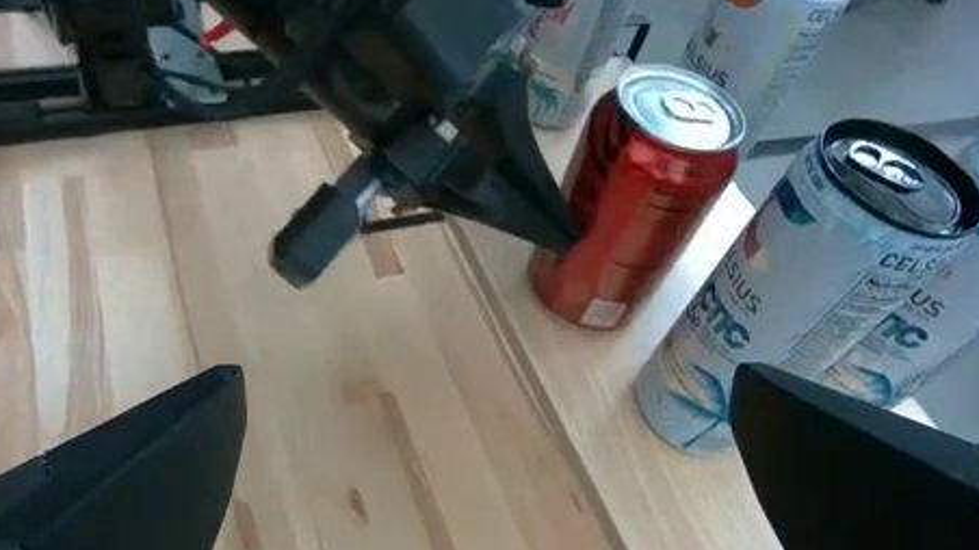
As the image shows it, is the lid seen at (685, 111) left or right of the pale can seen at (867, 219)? Left.
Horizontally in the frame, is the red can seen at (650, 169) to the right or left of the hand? Right.
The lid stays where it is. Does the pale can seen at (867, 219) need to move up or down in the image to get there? Up.
